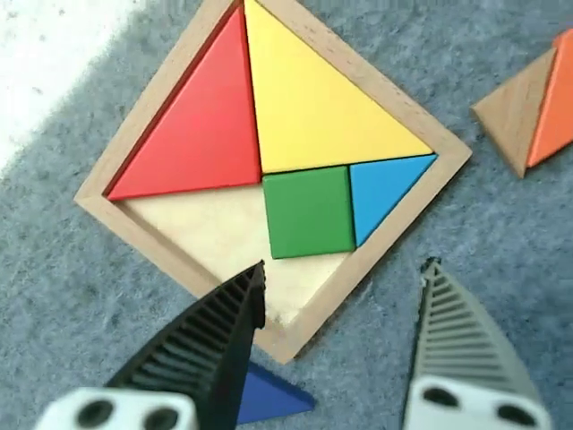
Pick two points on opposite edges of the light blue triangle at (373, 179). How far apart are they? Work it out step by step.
Physical size ~ 2.3 cm
Edges: (355, 164), (398, 202)
Apparent size = sqrt((398 - 355)**2 + (202 - 164)**2) = 57 px
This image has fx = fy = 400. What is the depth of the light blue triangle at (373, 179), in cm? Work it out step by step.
Depth = focal length * physical size / apparent size = 400 * 2.3 / 57 = 16.1 cm
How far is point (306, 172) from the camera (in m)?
0.16
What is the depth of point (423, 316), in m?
0.10
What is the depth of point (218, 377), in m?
0.09
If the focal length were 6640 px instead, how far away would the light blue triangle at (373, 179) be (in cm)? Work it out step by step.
Depth = focal length * physical size / apparent size = 6640 * 2.3 / 57 = 267.9 cm
